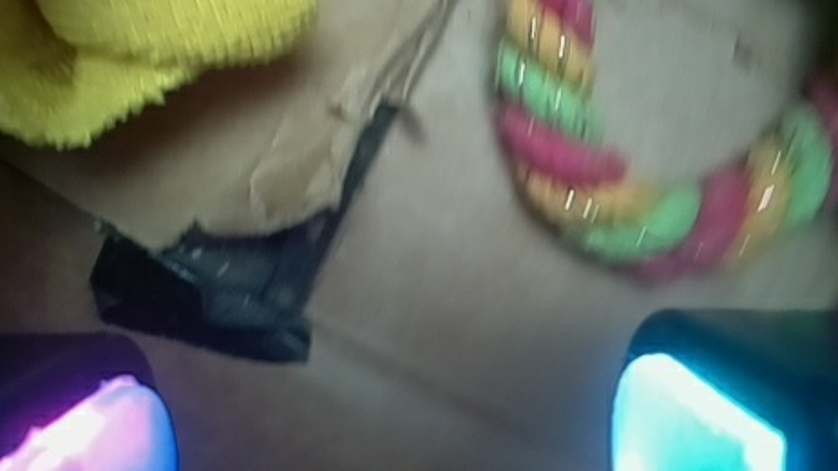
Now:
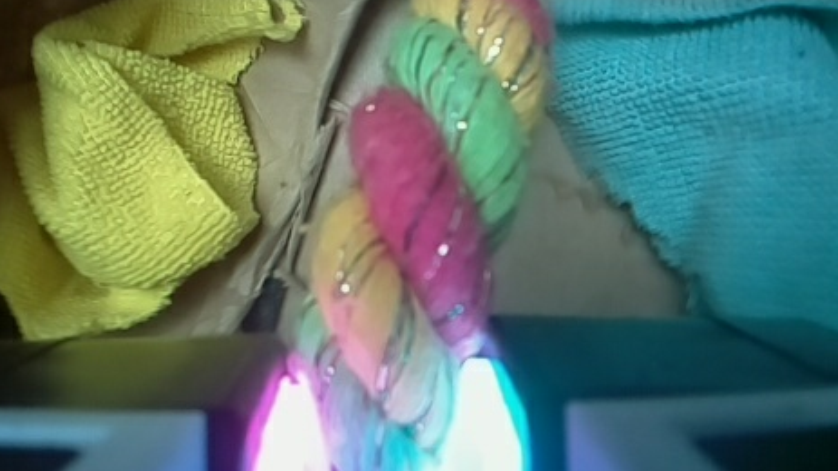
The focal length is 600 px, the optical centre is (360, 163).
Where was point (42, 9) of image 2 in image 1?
out of view
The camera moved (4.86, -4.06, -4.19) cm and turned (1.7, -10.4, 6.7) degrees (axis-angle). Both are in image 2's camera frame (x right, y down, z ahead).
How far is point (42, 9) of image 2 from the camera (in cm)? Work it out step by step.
In image 1: out of view, so can't triangulate
Estimated depth: about 17.0 cm
